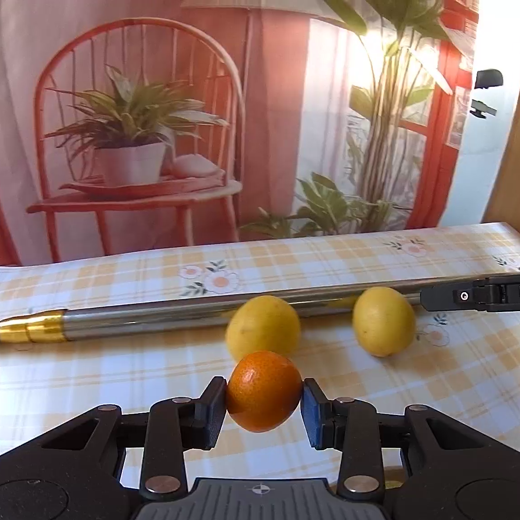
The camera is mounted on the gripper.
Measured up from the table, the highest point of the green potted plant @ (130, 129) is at 7.2in.
